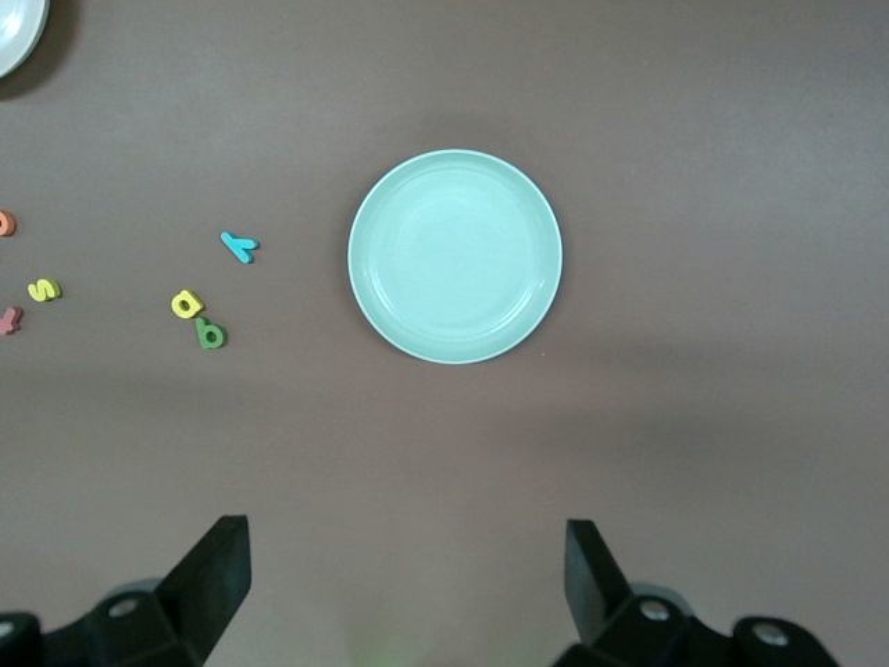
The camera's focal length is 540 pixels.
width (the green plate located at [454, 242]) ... 7.8 inches
